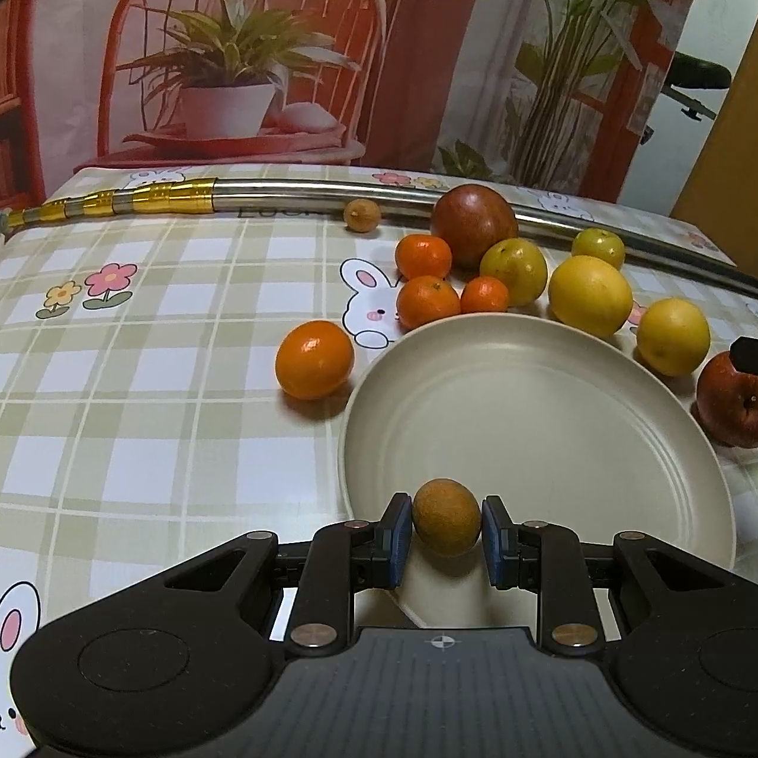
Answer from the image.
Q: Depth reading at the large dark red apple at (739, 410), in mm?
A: 233mm
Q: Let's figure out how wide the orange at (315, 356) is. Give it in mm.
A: 39mm
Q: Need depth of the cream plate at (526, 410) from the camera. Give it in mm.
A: 229mm
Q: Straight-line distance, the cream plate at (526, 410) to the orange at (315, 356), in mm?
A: 110mm
